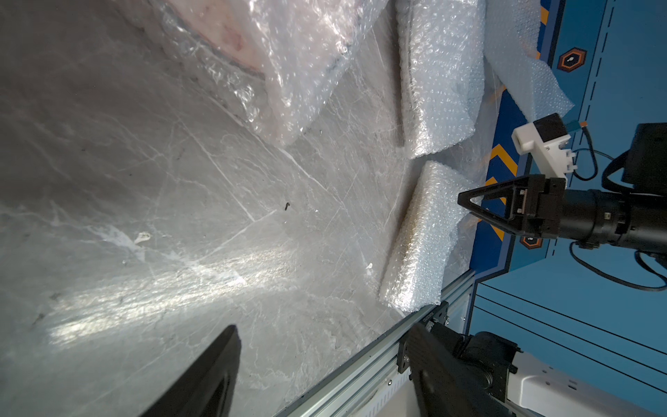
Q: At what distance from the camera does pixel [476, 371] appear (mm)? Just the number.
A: 378
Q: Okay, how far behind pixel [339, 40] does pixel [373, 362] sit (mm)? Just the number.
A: 197
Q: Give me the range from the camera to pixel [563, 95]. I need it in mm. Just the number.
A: 485
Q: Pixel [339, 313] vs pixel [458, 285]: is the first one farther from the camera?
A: No
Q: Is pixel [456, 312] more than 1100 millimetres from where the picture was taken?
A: No
